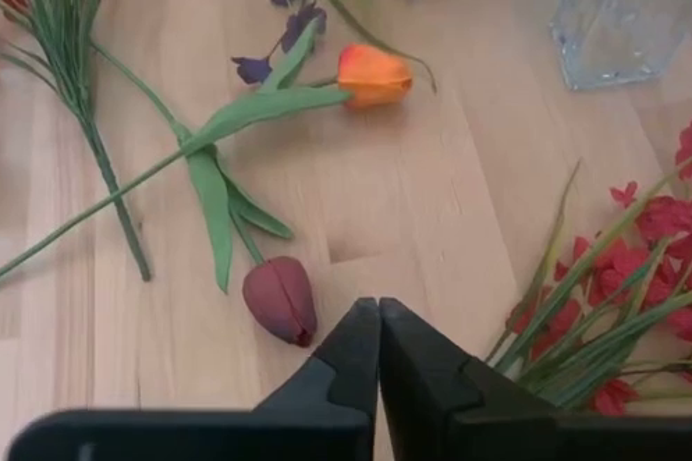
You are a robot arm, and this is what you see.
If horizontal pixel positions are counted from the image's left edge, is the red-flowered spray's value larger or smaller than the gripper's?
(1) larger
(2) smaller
1

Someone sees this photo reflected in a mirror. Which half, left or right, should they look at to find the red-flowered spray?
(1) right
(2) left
2

